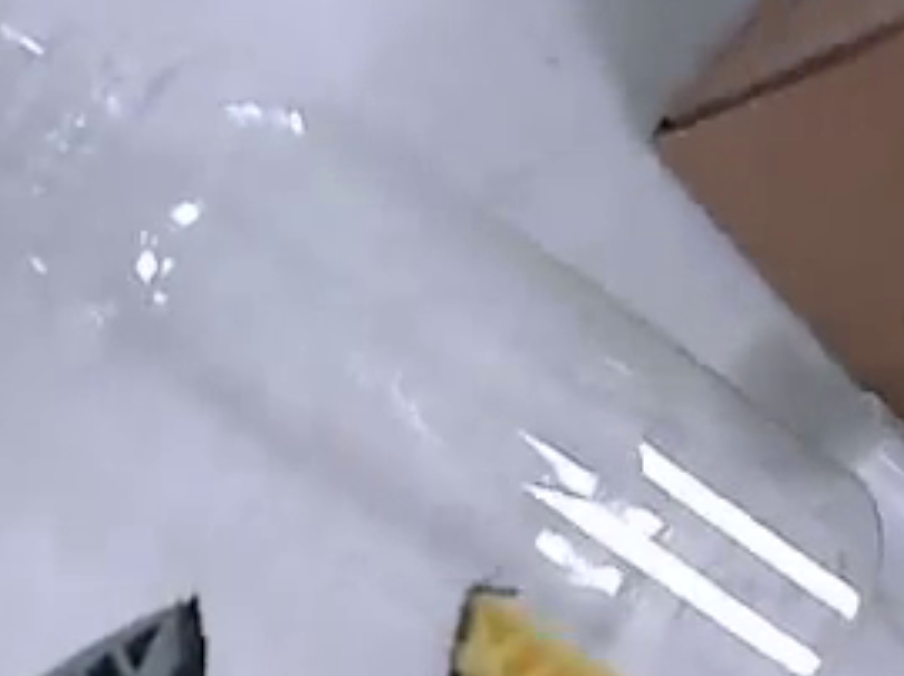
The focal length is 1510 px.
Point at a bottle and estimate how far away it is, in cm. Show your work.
Location: (393, 332)
Edges: (321, 471), (491, 214)
Size in pixels = sqrt((491 - 321)^2 + (471 - 214)^2) = 308 px
Real size: about 4.3 cm
Depth = focal length * real size / size in pixels = 1510 * 4.3 / 308 = 21.1 cm
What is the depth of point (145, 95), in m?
0.189
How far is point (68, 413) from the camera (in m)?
0.180
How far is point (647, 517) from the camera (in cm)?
20.6
